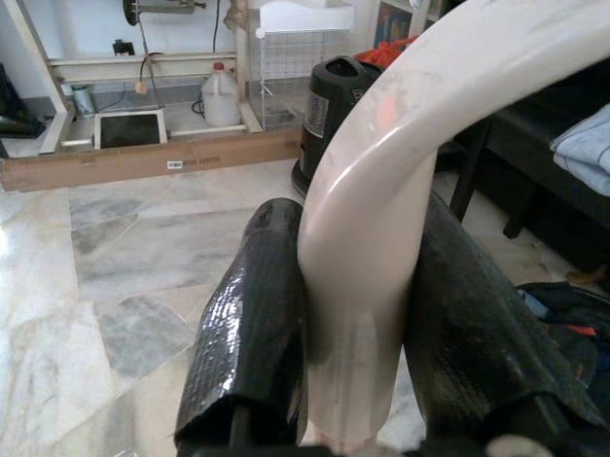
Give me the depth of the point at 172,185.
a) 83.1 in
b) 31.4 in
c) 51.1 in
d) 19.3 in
c
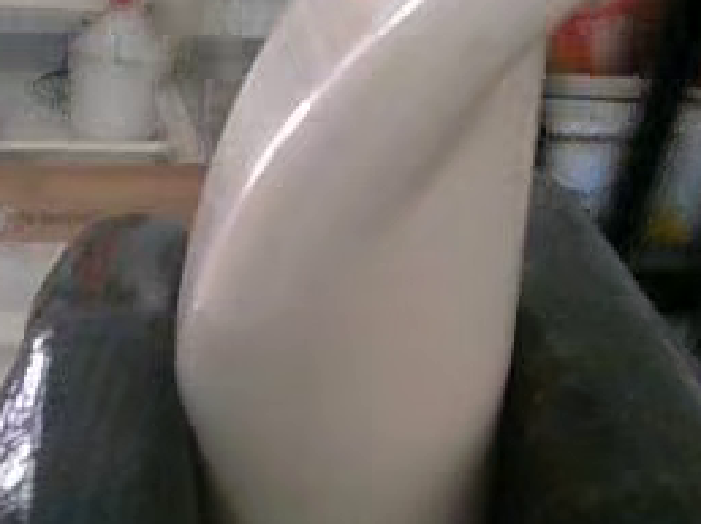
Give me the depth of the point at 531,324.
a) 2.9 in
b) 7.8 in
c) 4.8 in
a
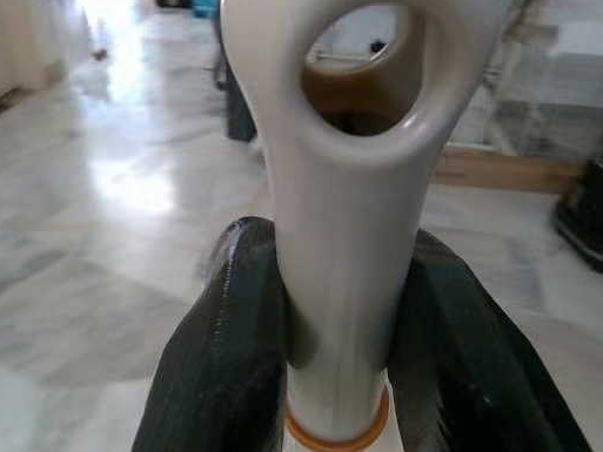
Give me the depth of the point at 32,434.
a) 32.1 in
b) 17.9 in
a
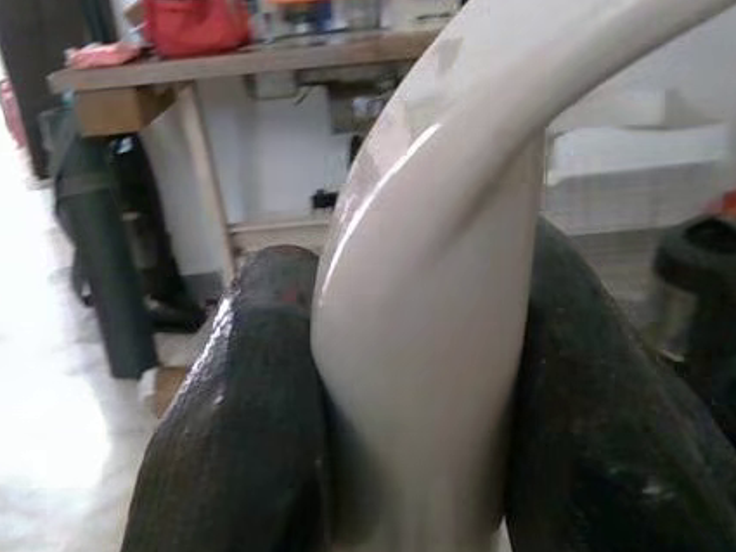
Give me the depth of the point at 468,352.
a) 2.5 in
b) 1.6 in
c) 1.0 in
a
